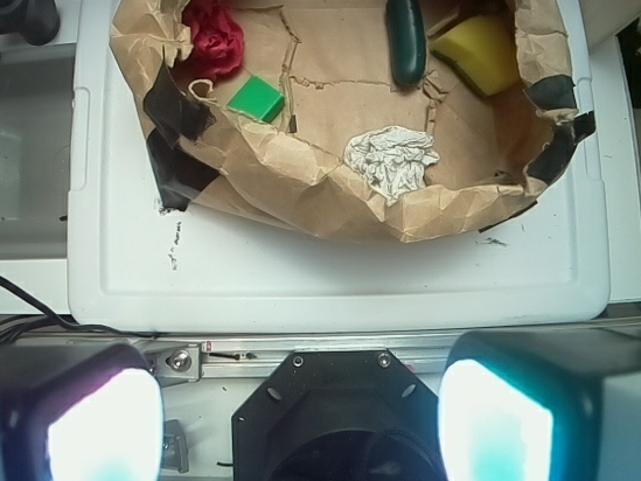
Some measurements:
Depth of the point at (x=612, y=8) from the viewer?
About 0.266 m from the camera.
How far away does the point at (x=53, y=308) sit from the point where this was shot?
Around 0.266 m.
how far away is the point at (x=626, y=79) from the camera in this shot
Looks like 0.305 m.
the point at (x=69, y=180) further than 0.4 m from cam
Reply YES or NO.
NO
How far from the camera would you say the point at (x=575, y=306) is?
I'd estimate 0.290 m.
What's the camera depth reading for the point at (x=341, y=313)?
Maybe 0.278 m.
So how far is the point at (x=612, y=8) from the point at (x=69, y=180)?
Close to 0.425 m.
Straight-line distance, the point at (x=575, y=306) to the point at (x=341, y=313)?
It comes to 0.174 m.
